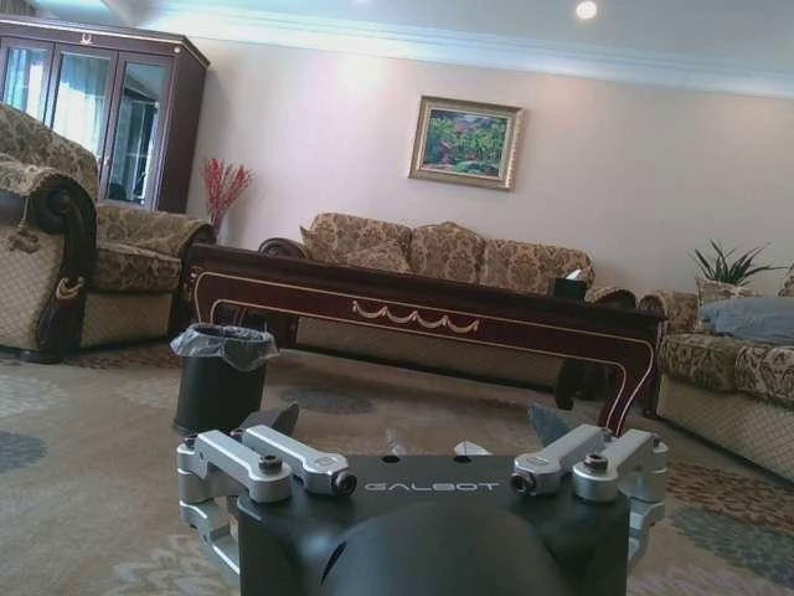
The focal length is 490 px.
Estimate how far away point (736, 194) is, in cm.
358.1
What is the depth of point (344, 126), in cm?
390.1
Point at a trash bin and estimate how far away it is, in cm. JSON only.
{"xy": [221, 385], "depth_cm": 121.9}
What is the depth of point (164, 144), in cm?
360.5
